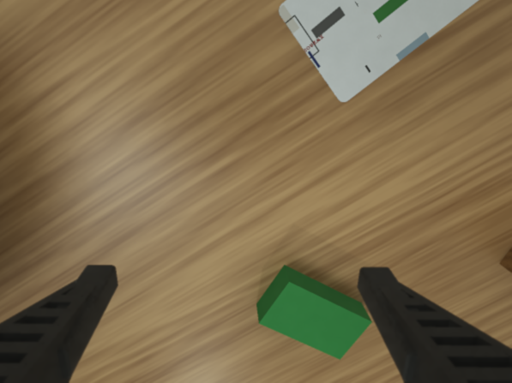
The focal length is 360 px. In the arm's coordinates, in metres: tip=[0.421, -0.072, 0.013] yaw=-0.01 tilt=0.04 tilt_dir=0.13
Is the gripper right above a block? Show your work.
Block: at (312, 313)
Going straight down, the gripper lands at: (231, 188)
Offset right in the picture ≈ 0.044 m
Offset up in the picture ≈ -0.068 m
Picture right, in the arm's axes = (cos(yaw), sin(yaw)) = (cos(-0.01), sin(-0.01)) = (1.000, -0.010)
Picture up, in the arm's axes = (-sin(yaw), cos(yaw)) = (0.010, 1.000)
Move = offset right × picture right + offset up × picture up = 0.044 × (1.000, -0.010) + (-0.068) × (0.010, 1.000) = (0.043, -0.068) m
New position = tip + move = (0.421, -0.072) + (0.043, -0.068) = (0.464, -0.140) m
Length of the move = √(0.043² + (-0.068)²) = 0.080 m
Lined up (within 0.02 m)? 0.080 ≥ 0.02, so no
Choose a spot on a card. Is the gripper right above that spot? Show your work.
Card: at (375, 19)
Going straight down, the gripper lands at: (231, 188)
Offset right in the picture ≈ 0.064 m
Offset up in the picture ≈ 0.082 m
Picture right, in the arm's axes = (cos(yaw), sin(yaw)) = (cos(-0.01), sin(-0.01)) = (1.000, -0.010)
Picture up, in the arm's axes = (-sin(yaw), cos(yaw)) = (0.010, 1.000)
Move = offset right × picture right + offset up × picture up = 0.064 × (1.000, -0.010) + 0.082 × (0.010, 1.000) = (0.065, 0.081) m
New position = tip + move = (0.421, -0.072) + (0.065, 0.081) = (0.486, 0.009) m
Length of the move = √(0.065² + 0.081²) = 0.104 m
Lined up (within 0.02 m)? 0.104 ≥ 0.02, so no
